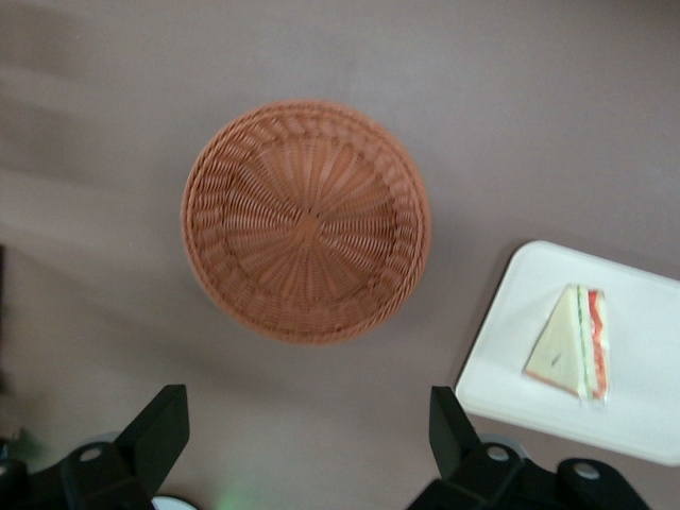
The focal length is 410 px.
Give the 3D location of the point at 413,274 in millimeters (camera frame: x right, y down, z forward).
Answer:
(84, 17, 491)

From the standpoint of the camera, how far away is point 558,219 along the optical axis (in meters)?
0.524

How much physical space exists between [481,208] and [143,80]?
0.444 m

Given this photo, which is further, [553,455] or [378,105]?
[553,455]

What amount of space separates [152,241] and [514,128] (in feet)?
1.593

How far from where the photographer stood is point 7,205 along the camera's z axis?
1.788 ft

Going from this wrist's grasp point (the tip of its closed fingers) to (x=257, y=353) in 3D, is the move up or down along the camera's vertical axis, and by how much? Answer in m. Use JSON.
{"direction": "down", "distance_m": 0.082}

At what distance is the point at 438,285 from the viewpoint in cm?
55.6

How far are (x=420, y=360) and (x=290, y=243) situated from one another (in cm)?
25.0

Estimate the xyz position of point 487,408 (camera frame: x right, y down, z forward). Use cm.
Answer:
(21.3, 21.8, 60.5)

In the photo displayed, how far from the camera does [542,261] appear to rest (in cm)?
53.9

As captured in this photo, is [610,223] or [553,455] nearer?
[610,223]

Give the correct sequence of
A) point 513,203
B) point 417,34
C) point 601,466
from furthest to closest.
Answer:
1. point 513,203
2. point 417,34
3. point 601,466

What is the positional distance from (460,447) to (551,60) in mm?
501

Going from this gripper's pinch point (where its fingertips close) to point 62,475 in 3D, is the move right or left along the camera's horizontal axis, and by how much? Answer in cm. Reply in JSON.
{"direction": "left", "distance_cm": 5.5}

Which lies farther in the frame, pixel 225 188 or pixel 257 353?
pixel 257 353

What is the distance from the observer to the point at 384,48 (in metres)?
0.473

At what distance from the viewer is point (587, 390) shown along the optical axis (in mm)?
480

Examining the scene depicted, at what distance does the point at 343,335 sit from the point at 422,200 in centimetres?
19.3

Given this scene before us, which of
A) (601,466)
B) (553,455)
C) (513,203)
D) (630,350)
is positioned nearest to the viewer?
(601,466)

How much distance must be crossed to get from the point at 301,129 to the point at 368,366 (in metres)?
0.338

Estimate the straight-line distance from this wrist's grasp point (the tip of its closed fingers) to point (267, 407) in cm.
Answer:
50.1

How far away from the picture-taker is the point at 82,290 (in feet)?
1.895

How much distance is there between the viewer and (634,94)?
1.568 feet

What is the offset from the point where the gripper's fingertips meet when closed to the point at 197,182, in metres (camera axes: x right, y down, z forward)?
(-0.155, -0.142, 0.308)

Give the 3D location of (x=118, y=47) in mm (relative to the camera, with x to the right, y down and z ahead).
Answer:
(-265, -252, 483)

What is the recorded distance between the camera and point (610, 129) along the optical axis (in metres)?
0.490
